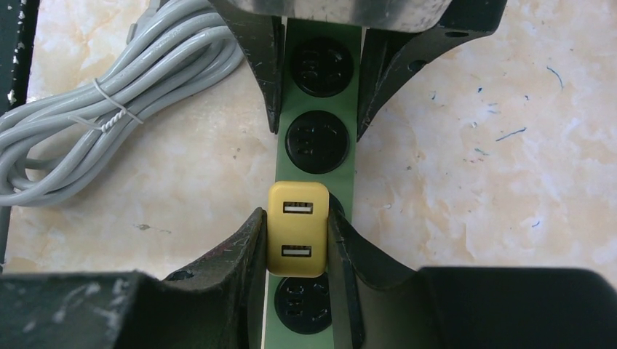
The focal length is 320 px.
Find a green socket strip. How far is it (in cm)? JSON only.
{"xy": [305, 30], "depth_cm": 17.5}
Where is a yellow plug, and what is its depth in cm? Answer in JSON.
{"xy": [298, 199], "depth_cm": 13.1}
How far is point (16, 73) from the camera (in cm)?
20.3
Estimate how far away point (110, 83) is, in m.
0.173
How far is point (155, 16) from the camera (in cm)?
17.2
